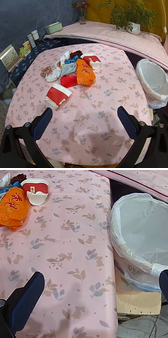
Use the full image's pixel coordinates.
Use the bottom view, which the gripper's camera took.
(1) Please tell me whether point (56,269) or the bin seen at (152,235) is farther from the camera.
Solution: bin seen at (152,235)
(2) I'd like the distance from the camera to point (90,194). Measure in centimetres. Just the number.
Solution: 39.9
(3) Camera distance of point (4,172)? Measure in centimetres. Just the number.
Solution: 50.5
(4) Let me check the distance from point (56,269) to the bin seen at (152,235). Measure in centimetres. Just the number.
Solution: 36.9
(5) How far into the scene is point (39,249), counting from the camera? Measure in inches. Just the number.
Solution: 11.6
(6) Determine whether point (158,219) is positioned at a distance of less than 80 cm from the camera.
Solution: Yes
